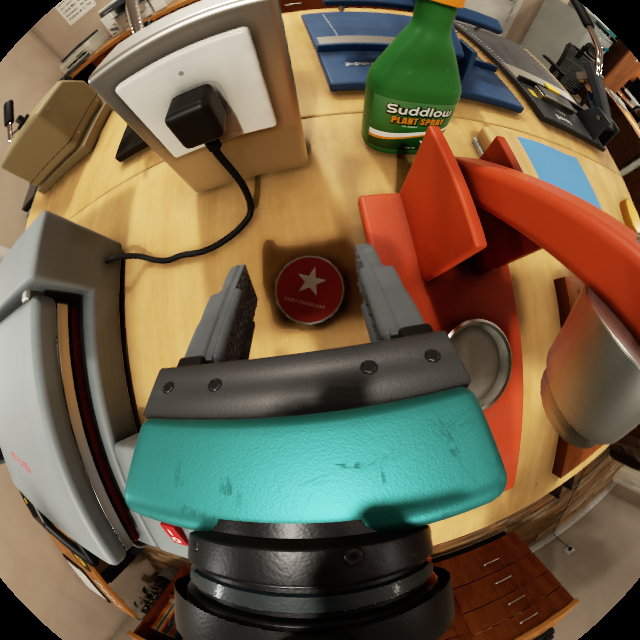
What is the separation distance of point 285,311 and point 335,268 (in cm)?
5.2

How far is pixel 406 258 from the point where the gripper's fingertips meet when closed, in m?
0.08

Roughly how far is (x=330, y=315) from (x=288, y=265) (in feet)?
0.17

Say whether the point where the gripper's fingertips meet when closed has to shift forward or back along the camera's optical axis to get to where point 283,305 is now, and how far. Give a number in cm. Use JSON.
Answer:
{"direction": "forward", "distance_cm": 4.3}

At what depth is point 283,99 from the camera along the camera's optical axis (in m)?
0.12

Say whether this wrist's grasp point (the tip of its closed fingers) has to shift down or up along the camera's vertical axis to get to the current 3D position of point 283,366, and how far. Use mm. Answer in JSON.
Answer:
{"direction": "down", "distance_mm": 42}

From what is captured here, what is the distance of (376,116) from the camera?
15.5cm

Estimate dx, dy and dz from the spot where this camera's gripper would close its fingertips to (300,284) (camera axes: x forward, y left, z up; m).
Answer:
(0.043, 0.005, -0.001)

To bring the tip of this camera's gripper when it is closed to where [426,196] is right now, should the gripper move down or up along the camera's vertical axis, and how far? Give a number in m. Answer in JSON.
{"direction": "up", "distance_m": 0.049}

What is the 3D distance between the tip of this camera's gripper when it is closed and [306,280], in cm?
4.3

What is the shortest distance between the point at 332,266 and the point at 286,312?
0.05 metres

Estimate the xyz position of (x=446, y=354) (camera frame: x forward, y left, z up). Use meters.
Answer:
(0.061, -0.034, -0.009)

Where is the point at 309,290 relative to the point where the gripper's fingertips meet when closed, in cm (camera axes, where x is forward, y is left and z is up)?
(4.2, -0.2, -0.6)

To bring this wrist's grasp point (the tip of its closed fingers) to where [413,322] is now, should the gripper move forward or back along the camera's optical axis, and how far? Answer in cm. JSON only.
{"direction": "back", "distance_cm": 6.6}

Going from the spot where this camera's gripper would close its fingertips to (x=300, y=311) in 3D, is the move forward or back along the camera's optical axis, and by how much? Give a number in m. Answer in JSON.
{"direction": "forward", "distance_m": 0.042}

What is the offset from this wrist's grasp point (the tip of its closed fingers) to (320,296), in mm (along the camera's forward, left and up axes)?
(42, -11, -11)

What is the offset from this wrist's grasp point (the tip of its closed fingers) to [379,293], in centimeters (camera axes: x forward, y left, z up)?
(-4.9, -3.5, -1.8)

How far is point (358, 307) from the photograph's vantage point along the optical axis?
196 millimetres

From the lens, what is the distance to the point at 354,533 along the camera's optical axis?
3.3 centimetres

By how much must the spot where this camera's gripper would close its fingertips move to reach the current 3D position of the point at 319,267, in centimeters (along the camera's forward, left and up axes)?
(4.3, -1.0, 1.3)
